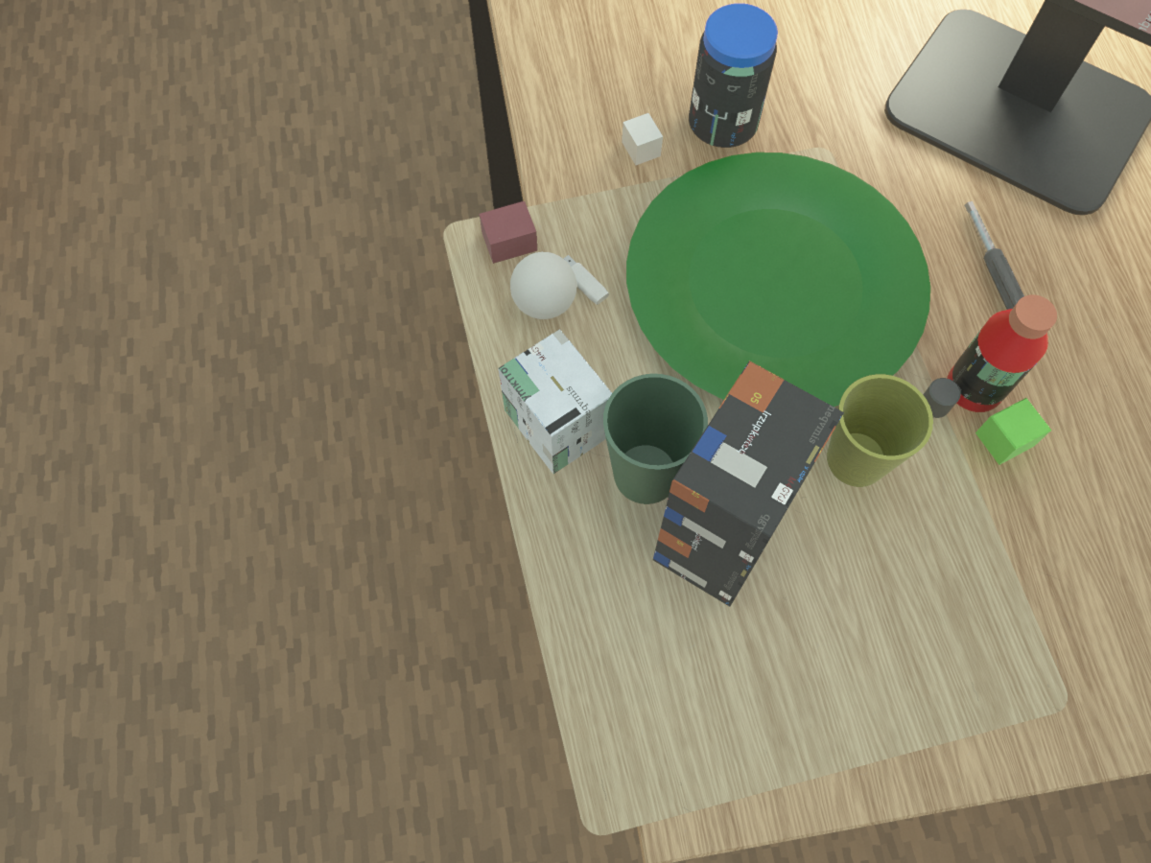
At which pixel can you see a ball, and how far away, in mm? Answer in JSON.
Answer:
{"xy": [543, 285], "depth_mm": 835}

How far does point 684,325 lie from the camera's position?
86.9 centimetres

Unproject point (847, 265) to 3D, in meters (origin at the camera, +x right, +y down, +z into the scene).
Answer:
(0.241, -0.148, 0.901)

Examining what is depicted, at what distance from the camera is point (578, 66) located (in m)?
1.00

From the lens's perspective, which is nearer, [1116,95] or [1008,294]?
[1008,294]

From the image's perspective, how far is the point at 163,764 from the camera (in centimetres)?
151.6

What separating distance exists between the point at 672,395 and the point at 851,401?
142mm

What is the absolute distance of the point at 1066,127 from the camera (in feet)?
3.14

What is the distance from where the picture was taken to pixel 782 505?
62.7 cm

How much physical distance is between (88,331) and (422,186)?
0.66 m

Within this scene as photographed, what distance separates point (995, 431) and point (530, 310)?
389mm

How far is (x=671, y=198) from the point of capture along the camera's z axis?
36.14 inches

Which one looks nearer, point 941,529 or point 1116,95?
point 941,529

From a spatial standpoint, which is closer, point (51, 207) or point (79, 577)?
point (79, 577)

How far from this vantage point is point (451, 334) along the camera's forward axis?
1.81 meters

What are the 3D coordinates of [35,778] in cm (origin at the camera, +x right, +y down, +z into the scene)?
(-80.2, 51.5, 150.8)

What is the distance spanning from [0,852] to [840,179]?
4.811ft

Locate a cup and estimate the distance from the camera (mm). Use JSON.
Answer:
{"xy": [651, 433], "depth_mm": 815}

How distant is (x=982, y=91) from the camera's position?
0.97 meters
